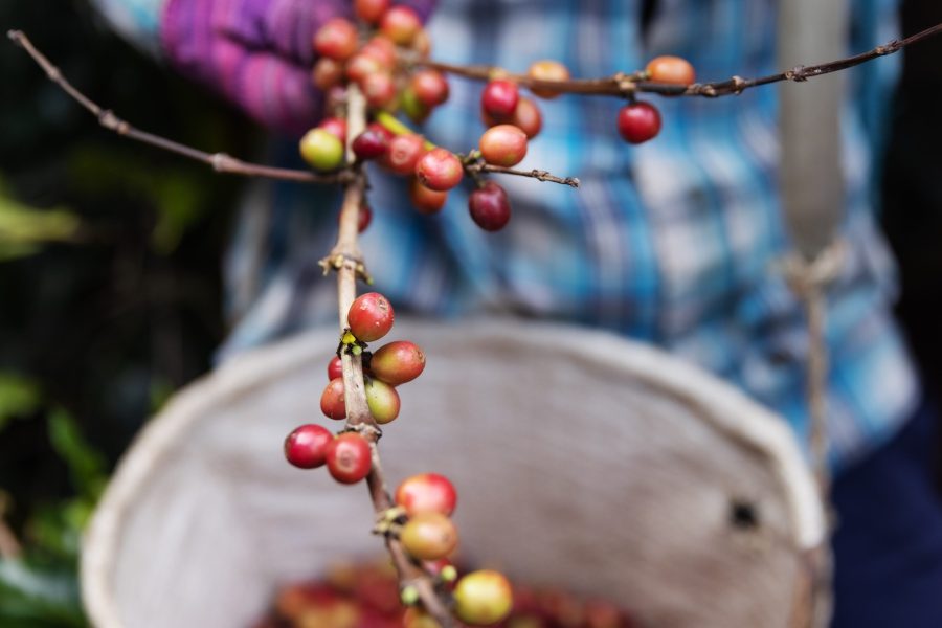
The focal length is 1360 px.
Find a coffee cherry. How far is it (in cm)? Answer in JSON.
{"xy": [426, 494], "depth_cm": 34.7}
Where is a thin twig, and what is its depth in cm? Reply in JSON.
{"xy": [166, 143], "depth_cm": 40.8}
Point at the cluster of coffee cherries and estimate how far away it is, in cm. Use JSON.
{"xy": [377, 390], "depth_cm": 35.0}
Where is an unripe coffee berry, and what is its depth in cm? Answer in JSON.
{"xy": [429, 536], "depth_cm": 32.2}
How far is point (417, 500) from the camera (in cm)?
34.5
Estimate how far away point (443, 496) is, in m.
0.348
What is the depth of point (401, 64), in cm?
49.1
